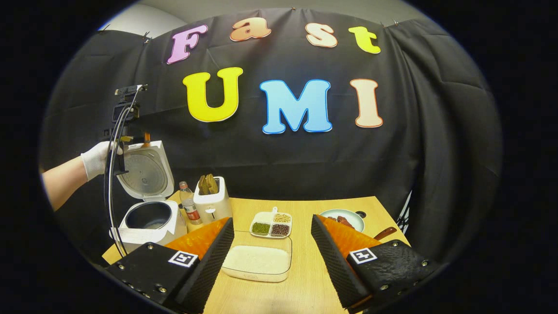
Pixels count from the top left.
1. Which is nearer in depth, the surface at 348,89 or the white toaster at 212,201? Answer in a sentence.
Out of the surface at 348,89 and the white toaster at 212,201, closest to the camera is the white toaster at 212,201.
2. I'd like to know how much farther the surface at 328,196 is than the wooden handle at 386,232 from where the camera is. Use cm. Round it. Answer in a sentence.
The additional distance from the camera to the surface at 328,196, beyond the wooden handle at 386,232, is 54cm.
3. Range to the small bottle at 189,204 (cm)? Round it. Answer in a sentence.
From the lens, the small bottle at 189,204 is about 49cm away.
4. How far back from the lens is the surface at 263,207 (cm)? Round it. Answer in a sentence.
From the viewpoint of this photo, the surface at 263,207 is 68cm away.
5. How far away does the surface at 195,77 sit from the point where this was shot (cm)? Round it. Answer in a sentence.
Along the camera's viewing axis, the surface at 195,77 is 63cm out.
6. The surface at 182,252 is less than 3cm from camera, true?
Nope
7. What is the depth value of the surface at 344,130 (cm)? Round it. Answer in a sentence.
The surface at 344,130 sits 72cm from the camera.
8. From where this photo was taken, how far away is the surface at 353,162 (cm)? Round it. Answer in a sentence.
In this image, the depth of the surface at 353,162 is roughly 75cm.
